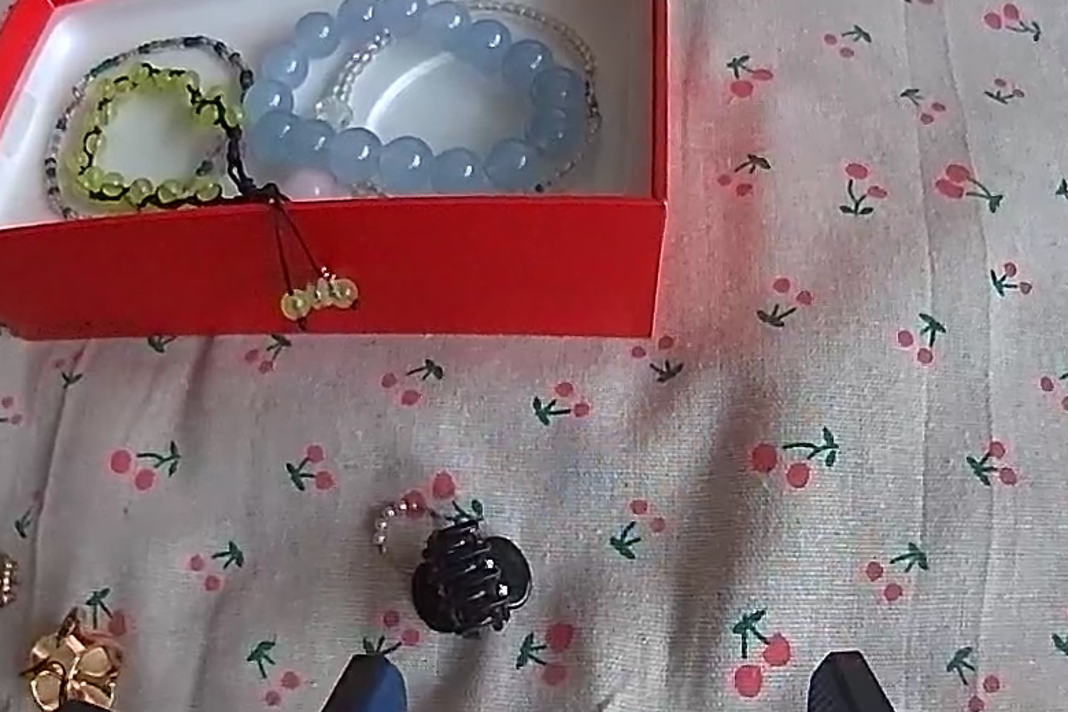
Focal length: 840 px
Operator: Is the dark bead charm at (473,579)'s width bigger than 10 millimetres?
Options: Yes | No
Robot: Yes
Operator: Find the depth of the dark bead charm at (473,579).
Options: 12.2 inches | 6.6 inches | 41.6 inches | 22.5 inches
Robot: 6.6 inches
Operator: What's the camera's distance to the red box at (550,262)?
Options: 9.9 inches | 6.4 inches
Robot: 6.4 inches
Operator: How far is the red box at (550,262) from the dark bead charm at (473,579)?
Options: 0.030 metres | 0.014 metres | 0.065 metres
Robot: 0.065 metres
